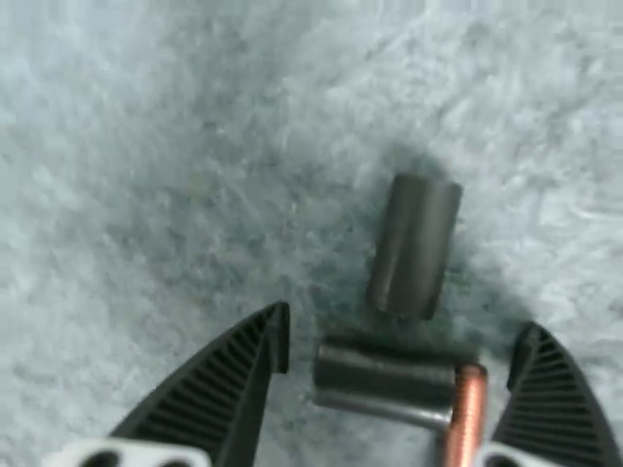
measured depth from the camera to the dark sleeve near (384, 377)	10.7 cm
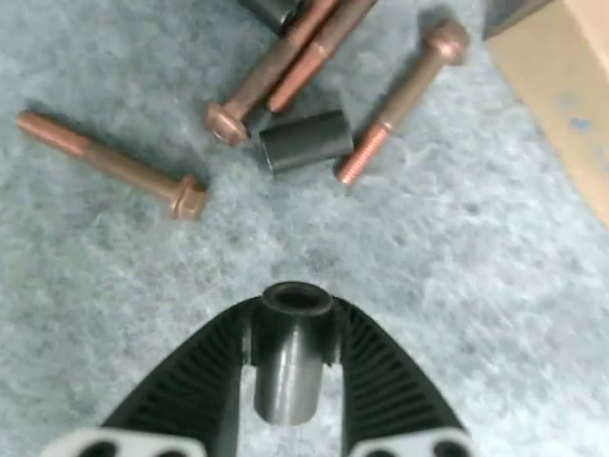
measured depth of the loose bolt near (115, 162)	16.2 cm
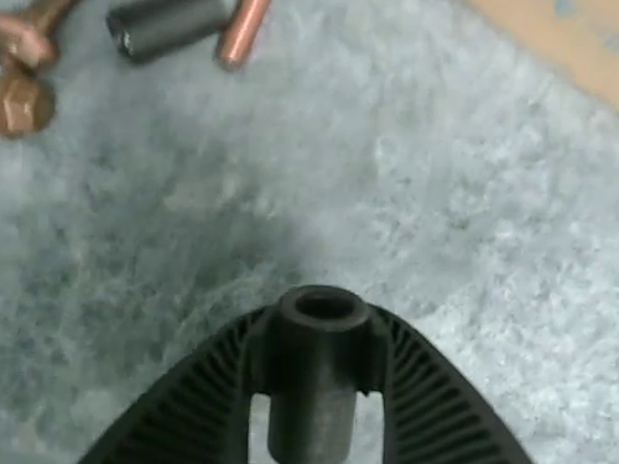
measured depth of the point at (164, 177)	17.3 cm
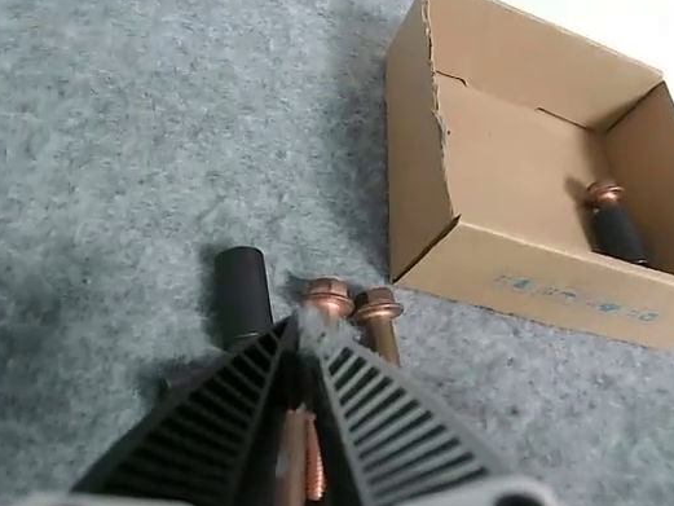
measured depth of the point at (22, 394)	16.9 cm
